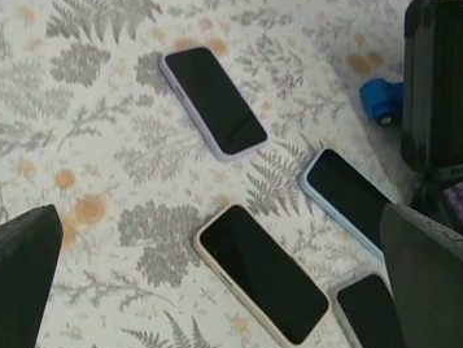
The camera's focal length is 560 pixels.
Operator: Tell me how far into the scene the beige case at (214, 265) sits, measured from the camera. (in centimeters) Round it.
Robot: 55 centimeters, roughly.
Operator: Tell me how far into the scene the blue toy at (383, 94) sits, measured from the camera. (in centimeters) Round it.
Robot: 74 centimeters, roughly.
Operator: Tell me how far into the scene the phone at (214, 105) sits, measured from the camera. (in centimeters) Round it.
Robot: 65 centimeters, roughly.
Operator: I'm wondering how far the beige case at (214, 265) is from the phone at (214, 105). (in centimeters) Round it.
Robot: roughly 19 centimeters
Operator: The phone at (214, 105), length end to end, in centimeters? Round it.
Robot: 15 centimeters end to end.
